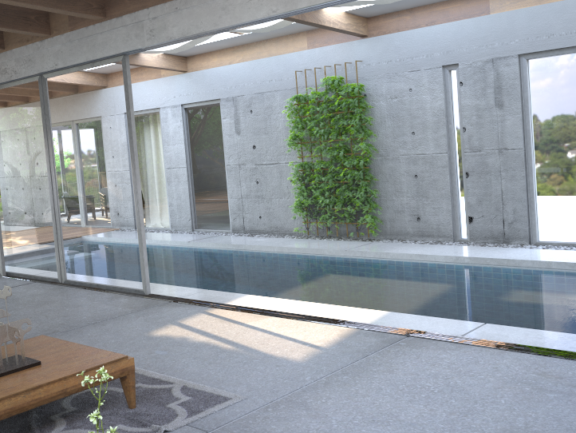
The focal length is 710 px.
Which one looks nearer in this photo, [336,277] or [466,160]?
[336,277]

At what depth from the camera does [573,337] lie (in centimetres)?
535

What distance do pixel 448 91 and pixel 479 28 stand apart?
3.10 ft

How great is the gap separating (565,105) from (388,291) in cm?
346

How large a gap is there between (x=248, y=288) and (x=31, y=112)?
381 cm

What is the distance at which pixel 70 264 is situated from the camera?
30.0 ft

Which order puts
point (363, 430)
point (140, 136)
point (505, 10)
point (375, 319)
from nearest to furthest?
point (363, 430)
point (375, 319)
point (505, 10)
point (140, 136)

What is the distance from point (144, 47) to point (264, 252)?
4413mm

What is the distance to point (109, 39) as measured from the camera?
305 inches

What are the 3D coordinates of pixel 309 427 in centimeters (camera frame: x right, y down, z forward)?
(12, 119, 406)

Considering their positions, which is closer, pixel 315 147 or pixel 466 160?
pixel 466 160

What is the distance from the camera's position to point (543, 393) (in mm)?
4312

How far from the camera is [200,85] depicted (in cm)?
1312

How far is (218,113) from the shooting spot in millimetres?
13003

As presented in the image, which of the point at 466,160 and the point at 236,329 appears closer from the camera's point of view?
the point at 236,329

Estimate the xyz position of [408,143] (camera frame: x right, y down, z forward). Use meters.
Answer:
(1.77, -1.07, 10.34)

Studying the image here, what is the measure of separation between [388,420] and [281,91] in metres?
8.43

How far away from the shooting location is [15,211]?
994 cm

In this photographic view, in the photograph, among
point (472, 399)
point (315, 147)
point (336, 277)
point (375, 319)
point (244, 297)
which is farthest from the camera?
point (315, 147)

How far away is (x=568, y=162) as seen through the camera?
8946 millimetres

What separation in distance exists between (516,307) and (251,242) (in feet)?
19.0

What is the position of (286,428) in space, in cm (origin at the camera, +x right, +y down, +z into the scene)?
(-1, 120, 408)

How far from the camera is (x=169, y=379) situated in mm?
5060
